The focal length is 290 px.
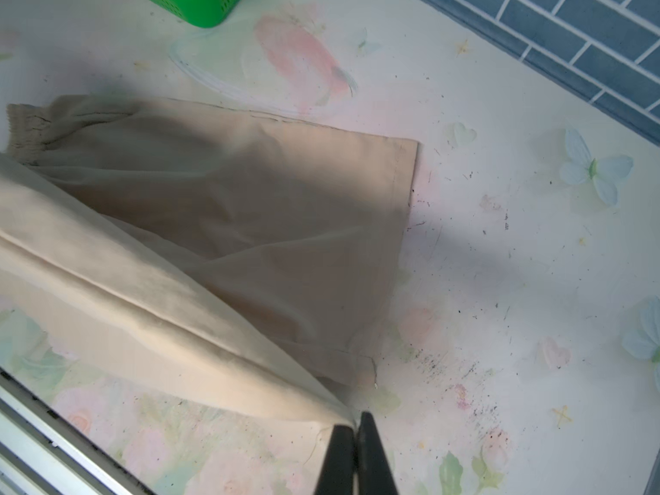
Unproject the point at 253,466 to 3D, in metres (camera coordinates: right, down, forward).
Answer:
(-0.084, 0.229, 0.323)

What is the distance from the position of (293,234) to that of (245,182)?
9.2 centimetres

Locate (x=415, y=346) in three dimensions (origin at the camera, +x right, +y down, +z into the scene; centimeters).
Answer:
(10.5, 11.4, 34.6)

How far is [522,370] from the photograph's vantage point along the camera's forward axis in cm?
33.8

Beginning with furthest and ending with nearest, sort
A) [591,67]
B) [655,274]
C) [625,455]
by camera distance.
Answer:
[591,67] > [655,274] > [625,455]

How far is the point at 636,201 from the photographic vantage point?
383 millimetres

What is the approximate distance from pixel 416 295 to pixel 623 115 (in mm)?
426

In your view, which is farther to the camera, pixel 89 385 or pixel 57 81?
pixel 57 81

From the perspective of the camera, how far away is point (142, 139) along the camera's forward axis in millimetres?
413

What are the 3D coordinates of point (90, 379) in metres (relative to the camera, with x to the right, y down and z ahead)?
(-0.272, 0.142, 0.349)

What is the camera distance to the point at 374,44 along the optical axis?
44.6 centimetres

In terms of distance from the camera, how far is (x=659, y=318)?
348mm

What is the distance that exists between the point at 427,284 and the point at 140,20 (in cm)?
54.0

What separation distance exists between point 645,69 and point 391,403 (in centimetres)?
52.7

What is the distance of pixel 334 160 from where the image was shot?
403mm

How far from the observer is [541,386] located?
1.093ft

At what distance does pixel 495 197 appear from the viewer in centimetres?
38.8

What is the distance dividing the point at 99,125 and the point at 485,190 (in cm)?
51.8

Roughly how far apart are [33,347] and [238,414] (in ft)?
0.818

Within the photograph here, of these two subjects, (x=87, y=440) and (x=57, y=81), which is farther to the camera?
(x=57, y=81)

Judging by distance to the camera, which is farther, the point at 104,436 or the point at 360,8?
the point at 360,8

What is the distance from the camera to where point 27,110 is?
401mm

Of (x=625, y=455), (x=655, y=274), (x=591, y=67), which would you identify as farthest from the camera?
(x=591, y=67)
